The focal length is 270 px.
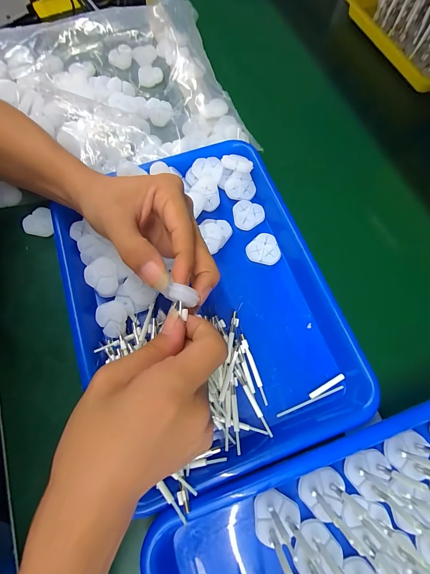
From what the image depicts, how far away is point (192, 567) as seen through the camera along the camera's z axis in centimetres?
20.9

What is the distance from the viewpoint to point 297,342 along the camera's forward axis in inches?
10.83

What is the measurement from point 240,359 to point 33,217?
0.285 m

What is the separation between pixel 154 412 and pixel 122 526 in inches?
3.30

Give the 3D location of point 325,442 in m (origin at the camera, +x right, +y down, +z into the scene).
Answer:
(0.093, 0.131, 0.224)

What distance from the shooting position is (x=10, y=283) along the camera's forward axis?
11.78 inches

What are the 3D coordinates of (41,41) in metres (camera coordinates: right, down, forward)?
(-0.216, -0.306, 0.333)

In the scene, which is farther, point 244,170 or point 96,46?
point 96,46

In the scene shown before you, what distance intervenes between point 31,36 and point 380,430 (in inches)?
23.01

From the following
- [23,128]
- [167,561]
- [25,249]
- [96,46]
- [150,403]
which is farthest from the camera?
[96,46]

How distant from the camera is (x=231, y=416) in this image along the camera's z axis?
0.243m

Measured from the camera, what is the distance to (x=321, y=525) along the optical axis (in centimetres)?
21.5

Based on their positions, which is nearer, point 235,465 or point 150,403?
point 150,403

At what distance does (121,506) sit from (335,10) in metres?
1.435

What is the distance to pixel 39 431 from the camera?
24.1cm

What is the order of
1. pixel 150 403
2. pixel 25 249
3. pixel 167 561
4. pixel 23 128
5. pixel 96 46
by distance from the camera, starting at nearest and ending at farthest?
pixel 150 403 < pixel 167 561 < pixel 23 128 < pixel 25 249 < pixel 96 46

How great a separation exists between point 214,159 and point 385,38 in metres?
0.374

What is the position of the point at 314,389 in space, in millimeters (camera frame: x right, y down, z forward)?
(96, 99, 257)

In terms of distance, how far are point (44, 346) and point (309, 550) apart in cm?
30.0

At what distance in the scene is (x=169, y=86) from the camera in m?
0.357

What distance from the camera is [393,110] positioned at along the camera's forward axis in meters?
0.502

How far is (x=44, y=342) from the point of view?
0.282 meters

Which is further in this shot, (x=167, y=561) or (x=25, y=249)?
(x=25, y=249)
